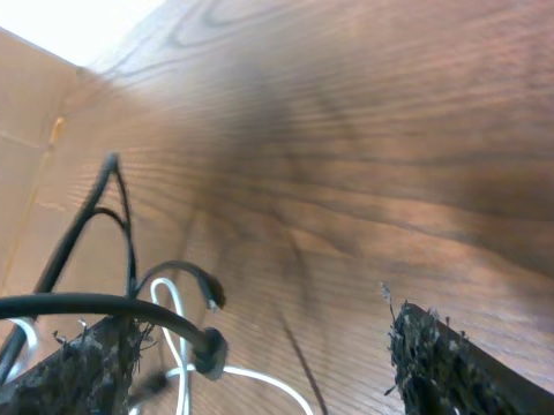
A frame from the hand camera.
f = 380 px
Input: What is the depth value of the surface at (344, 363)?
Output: 18.7 centimeters
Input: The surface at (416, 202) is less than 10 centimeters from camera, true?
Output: no
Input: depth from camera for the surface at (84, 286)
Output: 45.6 centimeters
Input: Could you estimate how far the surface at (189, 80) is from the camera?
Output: 41.0 centimeters
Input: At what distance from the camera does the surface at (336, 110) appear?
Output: 24.1 centimeters
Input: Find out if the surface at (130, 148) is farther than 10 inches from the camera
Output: yes
